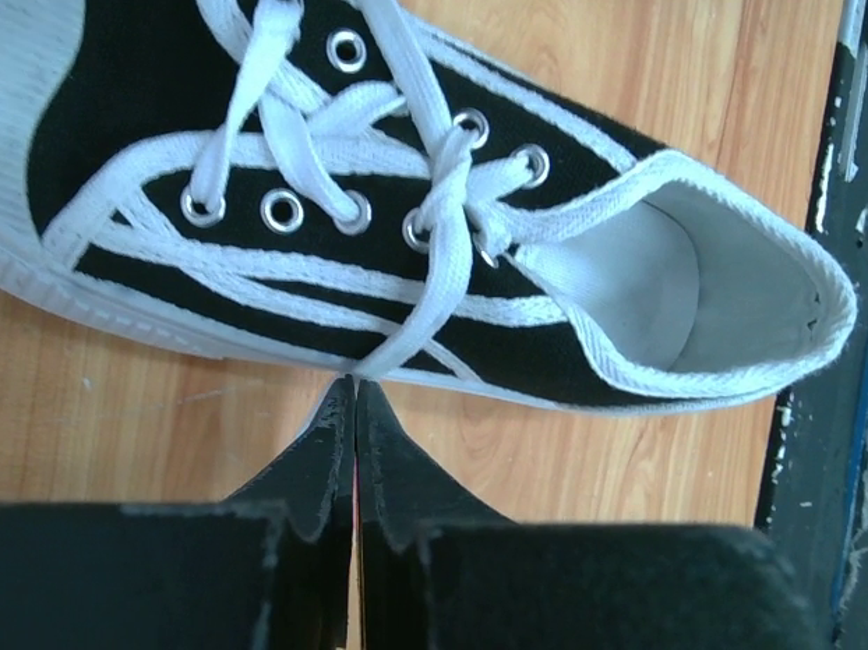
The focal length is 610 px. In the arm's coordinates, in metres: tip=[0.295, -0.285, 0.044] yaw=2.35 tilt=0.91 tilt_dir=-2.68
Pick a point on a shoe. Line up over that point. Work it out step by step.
Shoe: at (226, 162)
Going straight down, the gripper lands at: (312, 373)
Error right in the image ≈ -0.036 m
Error up in the image ≈ 0.049 m
Image right, in the arm's axes = (cos(yaw), sin(yaw)) = (cos(2.35), sin(2.35)) = (-0.703, 0.711)
Image up, in the arm's axes = (-sin(yaw), cos(yaw)) = (-0.711, -0.703)
Move = error right * image right + error up * image up = -0.036 * (-0.703, 0.711) + 0.049 * (-0.711, -0.703) = (-0.010, -0.060) m
New position = tip + move = (0.295, -0.285) + (-0.010, -0.060) = (0.285, -0.345) m
Length of the move = sqrt((-0.010)^2 + (-0.060)^2) = 0.061 m
Lined up before moving (within 0.02 m)? 0.061 >= 0.02, so no
